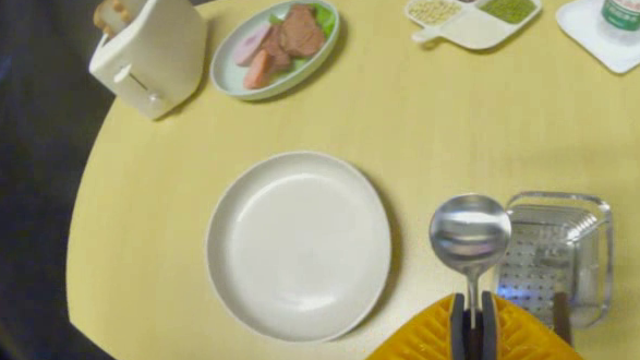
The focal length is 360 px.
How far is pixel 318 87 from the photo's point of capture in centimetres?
45.3

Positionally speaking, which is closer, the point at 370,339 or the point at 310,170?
the point at 370,339

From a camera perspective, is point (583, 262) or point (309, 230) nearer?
point (583, 262)

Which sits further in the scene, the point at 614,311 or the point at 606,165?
the point at 606,165

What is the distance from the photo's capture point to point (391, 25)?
458 mm

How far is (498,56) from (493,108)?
0.091 meters

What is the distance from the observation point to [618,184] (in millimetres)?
252

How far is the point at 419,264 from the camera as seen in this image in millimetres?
310

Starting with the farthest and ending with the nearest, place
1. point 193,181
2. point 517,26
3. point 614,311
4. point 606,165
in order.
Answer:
point 193,181
point 517,26
point 606,165
point 614,311

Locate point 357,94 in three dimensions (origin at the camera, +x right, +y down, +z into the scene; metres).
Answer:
(0.041, -0.118, 0.424)

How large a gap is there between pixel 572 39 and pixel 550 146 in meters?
0.189

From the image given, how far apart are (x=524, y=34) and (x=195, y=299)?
56.1cm

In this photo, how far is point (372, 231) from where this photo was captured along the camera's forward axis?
0.326 metres

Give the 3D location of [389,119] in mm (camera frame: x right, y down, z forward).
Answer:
(76, -77, 389)

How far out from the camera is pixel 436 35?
1.314 feet

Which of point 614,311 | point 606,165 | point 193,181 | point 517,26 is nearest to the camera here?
point 614,311

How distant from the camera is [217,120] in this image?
20.00 inches

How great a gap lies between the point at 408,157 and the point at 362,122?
0.077m

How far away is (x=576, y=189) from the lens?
0.271 m

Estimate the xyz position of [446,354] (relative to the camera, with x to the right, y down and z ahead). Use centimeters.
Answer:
(3.2, 6.0, 9.1)

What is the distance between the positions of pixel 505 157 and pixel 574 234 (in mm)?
116

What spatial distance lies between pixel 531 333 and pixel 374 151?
306 millimetres

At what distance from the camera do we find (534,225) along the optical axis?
25.4 cm
